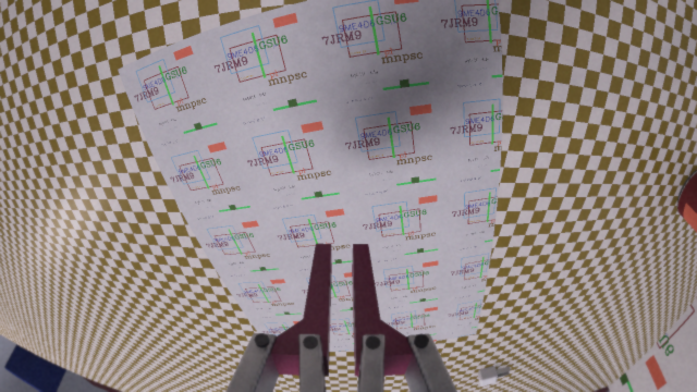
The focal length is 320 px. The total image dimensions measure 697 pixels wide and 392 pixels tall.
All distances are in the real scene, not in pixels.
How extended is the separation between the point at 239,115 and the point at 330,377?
1.032 ft

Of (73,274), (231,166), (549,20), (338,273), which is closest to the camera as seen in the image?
(549,20)

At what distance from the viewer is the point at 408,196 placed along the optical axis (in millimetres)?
192

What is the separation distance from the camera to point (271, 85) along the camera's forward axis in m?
0.15

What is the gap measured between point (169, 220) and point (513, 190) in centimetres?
23.7

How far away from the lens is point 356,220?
8.01 inches

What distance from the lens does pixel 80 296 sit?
285 millimetres

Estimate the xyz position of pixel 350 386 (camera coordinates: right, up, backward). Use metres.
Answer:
(0.002, -0.237, -0.356)

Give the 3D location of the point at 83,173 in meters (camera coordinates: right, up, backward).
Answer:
(-0.201, 0.017, -0.187)

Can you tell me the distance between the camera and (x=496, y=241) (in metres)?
0.21

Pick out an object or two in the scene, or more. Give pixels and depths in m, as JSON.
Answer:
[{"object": "plug", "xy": [491, 375], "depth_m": 0.322}]

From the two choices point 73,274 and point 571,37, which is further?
point 73,274

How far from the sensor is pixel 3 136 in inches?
6.48

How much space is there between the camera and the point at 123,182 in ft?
0.62

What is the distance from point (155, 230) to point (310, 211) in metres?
0.12

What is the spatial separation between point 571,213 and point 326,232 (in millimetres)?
179

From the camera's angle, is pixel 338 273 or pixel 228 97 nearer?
pixel 228 97

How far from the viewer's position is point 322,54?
0.480 feet
